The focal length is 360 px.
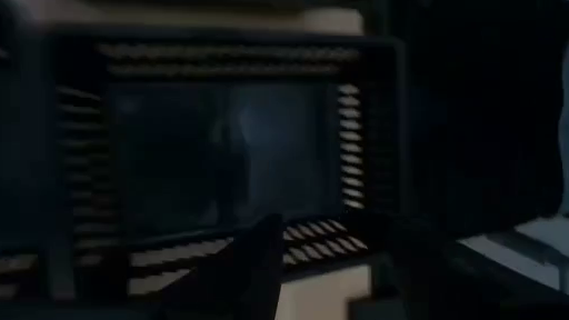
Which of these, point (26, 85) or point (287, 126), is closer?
point (26, 85)

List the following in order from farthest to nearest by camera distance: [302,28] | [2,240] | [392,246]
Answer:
[302,28] > [2,240] > [392,246]

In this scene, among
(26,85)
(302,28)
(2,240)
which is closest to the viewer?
(26,85)

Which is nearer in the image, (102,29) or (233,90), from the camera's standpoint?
(102,29)

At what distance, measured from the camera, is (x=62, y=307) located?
0.116 ft

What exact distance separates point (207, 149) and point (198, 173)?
15 millimetres

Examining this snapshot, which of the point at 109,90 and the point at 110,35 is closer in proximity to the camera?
the point at 110,35

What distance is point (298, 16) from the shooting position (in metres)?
0.23

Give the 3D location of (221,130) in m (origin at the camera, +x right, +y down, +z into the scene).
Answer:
(-0.036, -0.017, 0.213)

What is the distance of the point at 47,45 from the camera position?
140mm

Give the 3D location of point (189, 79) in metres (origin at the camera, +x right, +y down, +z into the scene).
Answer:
(-0.052, -0.044, 0.203)

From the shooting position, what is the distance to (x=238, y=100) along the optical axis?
0.21 meters

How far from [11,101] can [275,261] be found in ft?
0.53

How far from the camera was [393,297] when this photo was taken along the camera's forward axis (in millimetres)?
262

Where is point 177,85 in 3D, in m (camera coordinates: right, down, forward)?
(-0.059, -0.041, 0.203)

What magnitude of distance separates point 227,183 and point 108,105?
75mm

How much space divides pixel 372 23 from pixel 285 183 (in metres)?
0.12

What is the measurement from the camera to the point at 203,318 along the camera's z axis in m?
0.04

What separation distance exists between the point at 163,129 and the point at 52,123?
0.07 m

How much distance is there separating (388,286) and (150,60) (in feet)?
0.72

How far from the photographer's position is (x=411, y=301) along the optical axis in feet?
0.28

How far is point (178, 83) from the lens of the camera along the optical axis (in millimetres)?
203

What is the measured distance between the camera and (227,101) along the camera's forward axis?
21.3cm
